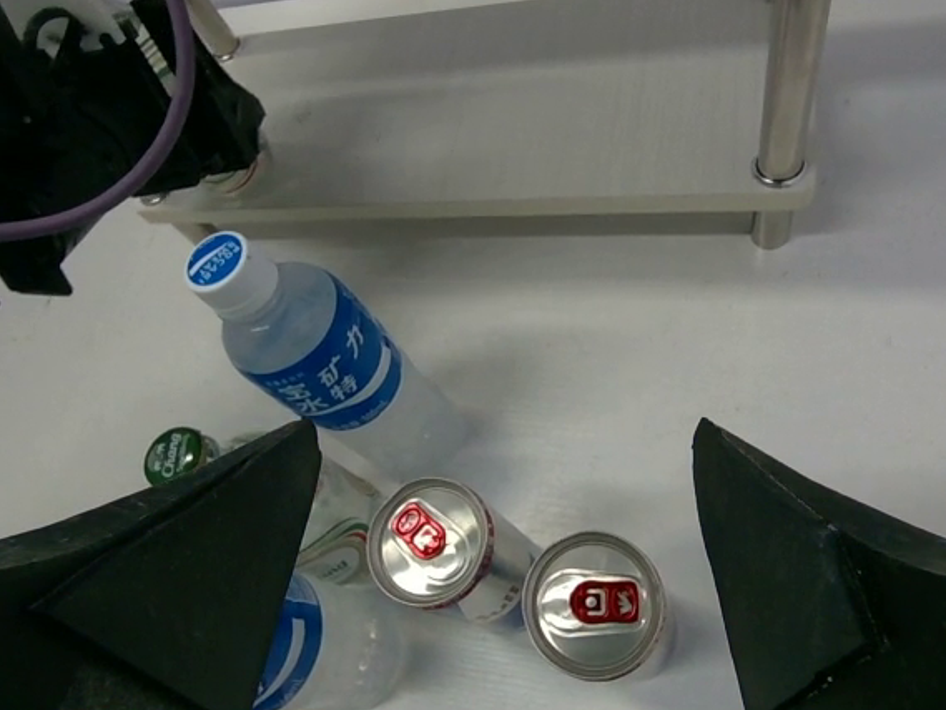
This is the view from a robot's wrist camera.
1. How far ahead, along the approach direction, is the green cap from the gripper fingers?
6.1cm
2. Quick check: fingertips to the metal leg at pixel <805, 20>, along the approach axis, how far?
21.9cm
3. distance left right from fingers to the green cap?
left: 13.7cm
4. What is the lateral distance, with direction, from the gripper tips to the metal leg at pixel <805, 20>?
right: 12.8cm
